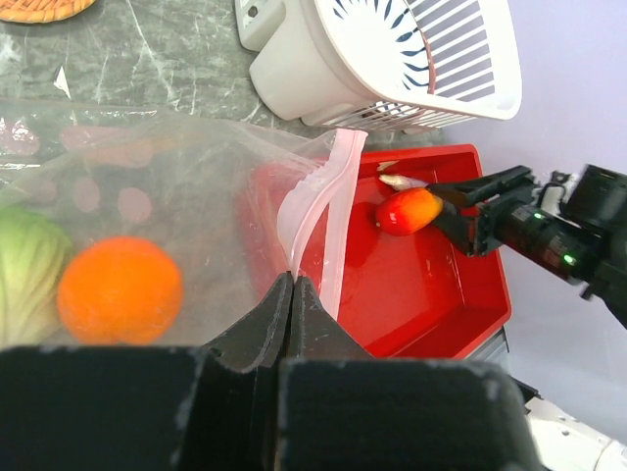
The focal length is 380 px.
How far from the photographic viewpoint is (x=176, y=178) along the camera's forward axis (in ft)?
1.231

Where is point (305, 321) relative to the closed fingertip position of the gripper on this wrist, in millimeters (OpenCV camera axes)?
(4, 3, -53)

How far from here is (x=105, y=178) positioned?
33.4 cm

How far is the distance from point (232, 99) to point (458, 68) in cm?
38.8

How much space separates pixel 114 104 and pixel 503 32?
21.36 inches

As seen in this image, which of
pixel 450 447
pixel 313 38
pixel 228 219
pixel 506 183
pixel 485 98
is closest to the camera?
pixel 450 447

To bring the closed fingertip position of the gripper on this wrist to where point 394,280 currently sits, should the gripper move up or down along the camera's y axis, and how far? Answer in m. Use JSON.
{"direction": "down", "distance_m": 0.044}

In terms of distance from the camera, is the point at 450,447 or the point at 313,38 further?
the point at 313,38

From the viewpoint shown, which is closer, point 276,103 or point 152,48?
point 152,48

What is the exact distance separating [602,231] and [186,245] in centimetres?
40.5

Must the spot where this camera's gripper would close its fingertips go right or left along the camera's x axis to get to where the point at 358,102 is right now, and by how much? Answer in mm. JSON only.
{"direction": "right", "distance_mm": 52}

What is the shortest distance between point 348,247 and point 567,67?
45.6 centimetres

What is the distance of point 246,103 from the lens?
43.8cm

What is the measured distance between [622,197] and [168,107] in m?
0.445

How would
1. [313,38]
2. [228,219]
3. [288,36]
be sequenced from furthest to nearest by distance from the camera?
1. [228,219]
2. [288,36]
3. [313,38]

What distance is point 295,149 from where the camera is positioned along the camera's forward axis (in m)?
0.473

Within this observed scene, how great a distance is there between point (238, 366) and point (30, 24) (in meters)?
0.384

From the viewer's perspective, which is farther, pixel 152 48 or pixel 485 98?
pixel 485 98

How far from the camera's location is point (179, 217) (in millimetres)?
373

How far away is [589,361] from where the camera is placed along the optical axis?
2.178ft

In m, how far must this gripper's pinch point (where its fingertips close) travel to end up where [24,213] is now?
0.253

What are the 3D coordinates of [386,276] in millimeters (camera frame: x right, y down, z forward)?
(107, 55, 551)

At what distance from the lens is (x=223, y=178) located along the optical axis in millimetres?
408

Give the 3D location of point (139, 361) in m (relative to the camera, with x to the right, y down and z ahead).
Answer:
(-0.015, 0.011, 0.033)

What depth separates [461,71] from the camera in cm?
60.5

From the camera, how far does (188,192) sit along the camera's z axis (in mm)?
381

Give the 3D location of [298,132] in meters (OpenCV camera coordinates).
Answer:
(-0.017, -0.132, 0.482)
